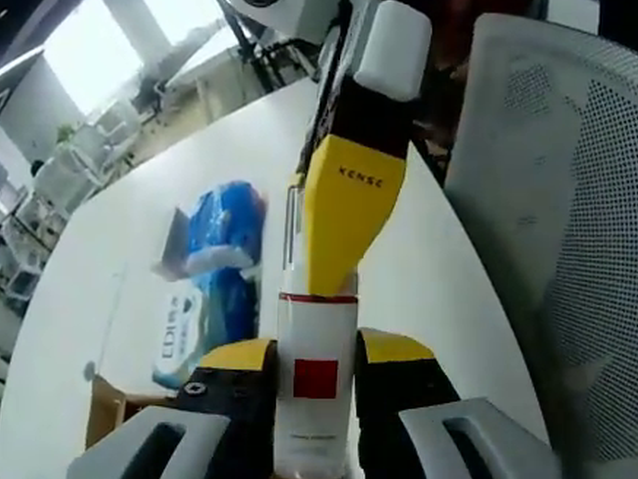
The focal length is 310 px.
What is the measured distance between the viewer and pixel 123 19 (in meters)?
3.195

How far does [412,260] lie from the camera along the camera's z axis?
1.029 ft

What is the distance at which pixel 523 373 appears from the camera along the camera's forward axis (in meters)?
0.200

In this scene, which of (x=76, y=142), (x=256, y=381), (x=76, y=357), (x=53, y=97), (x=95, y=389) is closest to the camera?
(x=256, y=381)

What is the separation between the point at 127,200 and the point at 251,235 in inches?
21.72

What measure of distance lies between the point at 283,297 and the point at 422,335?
199mm

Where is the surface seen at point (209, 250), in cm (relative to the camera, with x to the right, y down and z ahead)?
(-13.5, 1.6, 36.7)

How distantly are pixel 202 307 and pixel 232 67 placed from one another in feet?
7.366

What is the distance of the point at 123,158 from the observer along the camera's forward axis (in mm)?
2786

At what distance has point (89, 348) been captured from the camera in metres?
0.425

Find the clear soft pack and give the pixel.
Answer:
[221, 227]

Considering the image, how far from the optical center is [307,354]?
0.104 metres

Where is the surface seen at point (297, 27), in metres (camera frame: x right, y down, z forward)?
(-0.011, -0.112, 0.136)

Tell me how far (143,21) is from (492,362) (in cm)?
544.9

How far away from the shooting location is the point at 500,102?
0.741 feet

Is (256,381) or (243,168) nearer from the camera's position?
(256,381)

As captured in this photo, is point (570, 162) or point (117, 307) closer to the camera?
point (570, 162)

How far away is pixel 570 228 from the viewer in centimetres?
18.0
